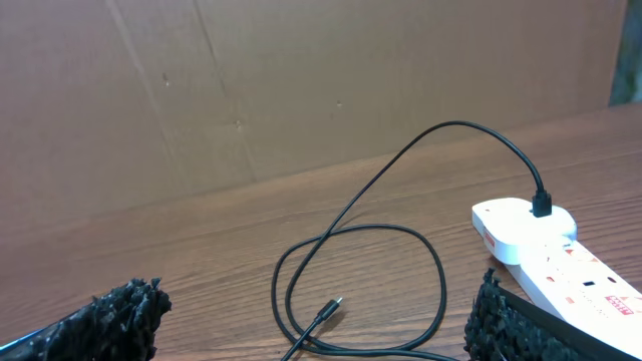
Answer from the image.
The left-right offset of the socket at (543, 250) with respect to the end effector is 7.5 inches right.
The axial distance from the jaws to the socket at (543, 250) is 6.1 inches.
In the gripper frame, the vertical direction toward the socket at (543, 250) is down.
